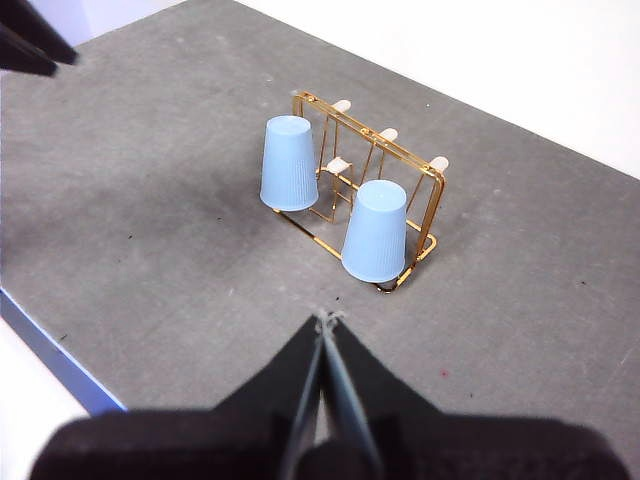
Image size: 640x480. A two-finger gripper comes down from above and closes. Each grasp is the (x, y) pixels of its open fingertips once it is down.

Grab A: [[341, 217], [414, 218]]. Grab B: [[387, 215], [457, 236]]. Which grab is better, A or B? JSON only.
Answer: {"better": "A", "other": "finger_hits_object"}

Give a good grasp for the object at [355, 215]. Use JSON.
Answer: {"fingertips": [[342, 213], [412, 229]]}

